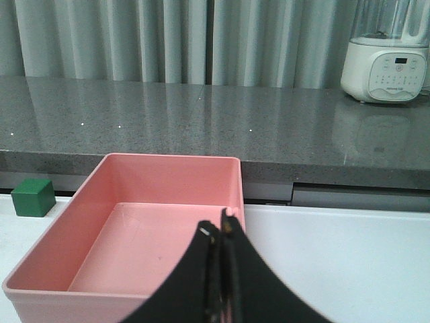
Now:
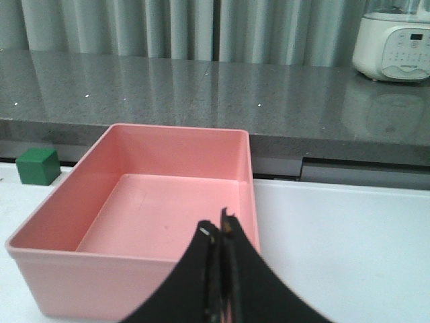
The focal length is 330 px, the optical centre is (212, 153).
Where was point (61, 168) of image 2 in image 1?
[56, 198]
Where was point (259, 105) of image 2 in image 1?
[251, 130]
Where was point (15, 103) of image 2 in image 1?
[11, 134]
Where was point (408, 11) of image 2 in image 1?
[393, 36]
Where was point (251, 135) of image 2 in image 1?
[243, 162]
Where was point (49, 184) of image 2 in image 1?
[44, 216]
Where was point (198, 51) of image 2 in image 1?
[191, 74]
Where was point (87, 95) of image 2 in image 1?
[82, 124]
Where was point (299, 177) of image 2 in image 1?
[290, 201]
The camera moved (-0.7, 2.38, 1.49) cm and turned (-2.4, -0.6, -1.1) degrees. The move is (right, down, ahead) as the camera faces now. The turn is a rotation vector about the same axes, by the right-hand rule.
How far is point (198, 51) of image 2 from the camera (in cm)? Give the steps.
Same point in image 1: (191, 74)
Lens distortion: small
Without the rotation = (191, 74) rotated by (2.4, 0.6, 1.1) degrees = (196, 59)
Shift in y = 59 - 51 = 8 px, too small to triangulate
Depth by eye: about 117.4 cm
